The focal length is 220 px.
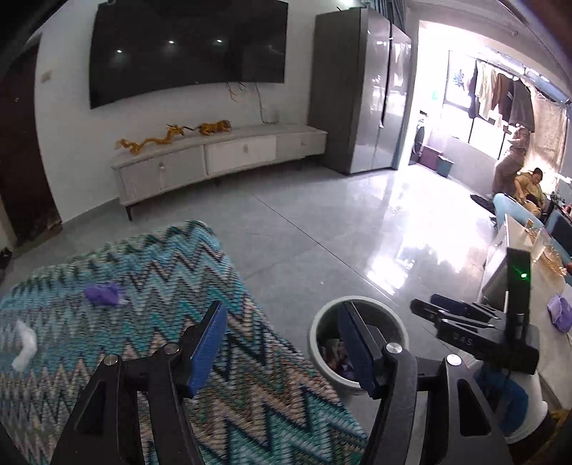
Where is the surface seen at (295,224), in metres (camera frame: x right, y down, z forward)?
(0.074, -0.141, 1.264)

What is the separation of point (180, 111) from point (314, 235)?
1305 mm

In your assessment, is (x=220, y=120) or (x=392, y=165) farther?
(x=392, y=165)

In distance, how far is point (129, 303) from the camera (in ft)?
0.819

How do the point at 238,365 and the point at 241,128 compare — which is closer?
the point at 238,365

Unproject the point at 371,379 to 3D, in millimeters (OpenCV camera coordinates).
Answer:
(34, 49, 68)

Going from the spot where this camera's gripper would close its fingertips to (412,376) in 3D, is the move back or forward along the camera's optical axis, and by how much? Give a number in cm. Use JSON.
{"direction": "back", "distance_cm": 7.3}

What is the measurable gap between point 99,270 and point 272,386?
324 millimetres

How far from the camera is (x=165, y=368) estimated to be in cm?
6.3

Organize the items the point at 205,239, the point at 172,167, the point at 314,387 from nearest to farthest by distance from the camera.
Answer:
the point at 314,387 → the point at 205,239 → the point at 172,167

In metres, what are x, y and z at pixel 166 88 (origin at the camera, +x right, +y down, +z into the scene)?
(-0.807, -1.122, 1.073)

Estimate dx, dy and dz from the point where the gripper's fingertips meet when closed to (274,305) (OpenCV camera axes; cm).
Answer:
(-3.0, 18.0, 70.0)

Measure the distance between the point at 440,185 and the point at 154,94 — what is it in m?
3.215

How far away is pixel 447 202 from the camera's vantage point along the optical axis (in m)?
1.830

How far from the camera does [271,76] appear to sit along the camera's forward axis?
1433 millimetres

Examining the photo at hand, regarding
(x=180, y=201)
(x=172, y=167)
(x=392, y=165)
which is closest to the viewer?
(x=172, y=167)

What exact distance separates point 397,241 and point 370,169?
47.68 inches

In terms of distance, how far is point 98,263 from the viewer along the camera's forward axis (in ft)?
0.950

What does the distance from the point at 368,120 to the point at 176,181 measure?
5.543 ft

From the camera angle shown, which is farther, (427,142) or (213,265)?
(427,142)

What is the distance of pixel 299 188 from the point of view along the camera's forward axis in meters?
1.656

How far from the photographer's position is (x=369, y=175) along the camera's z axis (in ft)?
6.844

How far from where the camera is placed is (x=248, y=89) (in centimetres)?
146.4

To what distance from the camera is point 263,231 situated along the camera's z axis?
119.7 centimetres

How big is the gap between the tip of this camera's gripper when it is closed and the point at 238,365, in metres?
0.126

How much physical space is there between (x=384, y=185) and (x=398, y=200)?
30.6 centimetres

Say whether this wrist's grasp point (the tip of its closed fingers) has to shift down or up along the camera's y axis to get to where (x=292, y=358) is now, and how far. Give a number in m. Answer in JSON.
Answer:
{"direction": "down", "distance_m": 0.084}
